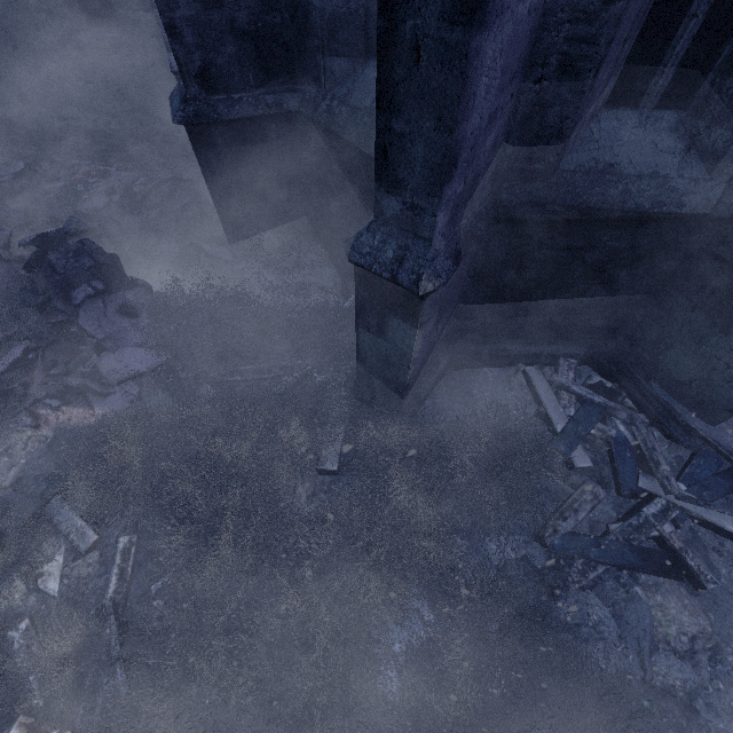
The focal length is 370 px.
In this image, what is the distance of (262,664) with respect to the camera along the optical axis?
2984mm

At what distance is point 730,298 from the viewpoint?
11.0 feet

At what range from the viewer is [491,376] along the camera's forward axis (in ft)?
16.0

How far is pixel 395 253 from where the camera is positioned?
2578mm

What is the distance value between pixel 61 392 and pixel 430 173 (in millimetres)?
4973

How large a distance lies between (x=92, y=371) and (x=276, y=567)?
11.5ft

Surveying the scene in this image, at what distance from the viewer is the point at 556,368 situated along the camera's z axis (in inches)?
193

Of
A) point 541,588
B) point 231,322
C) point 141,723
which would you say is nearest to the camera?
point 141,723

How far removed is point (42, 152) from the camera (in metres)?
7.53

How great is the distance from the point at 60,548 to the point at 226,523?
5.63 ft

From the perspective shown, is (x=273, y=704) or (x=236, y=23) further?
(x=236, y=23)

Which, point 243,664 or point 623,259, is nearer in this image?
point 243,664

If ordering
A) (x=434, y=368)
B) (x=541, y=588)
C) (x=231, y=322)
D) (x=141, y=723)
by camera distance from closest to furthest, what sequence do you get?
(x=141, y=723)
(x=541, y=588)
(x=434, y=368)
(x=231, y=322)

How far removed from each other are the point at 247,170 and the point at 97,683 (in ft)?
17.5

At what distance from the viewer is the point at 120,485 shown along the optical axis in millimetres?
3885

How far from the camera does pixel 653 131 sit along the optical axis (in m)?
2.97

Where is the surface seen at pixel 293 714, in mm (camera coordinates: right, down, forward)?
(-530, 2534, 2672)

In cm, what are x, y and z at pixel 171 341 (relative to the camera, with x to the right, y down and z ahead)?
(-261, -33, 491)

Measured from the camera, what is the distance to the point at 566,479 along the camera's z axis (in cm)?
372

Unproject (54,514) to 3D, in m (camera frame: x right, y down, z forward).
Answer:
(-3.19, 1.51, 3.74)

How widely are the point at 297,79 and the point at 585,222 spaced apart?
3.42 m

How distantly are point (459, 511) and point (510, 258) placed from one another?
2.59m
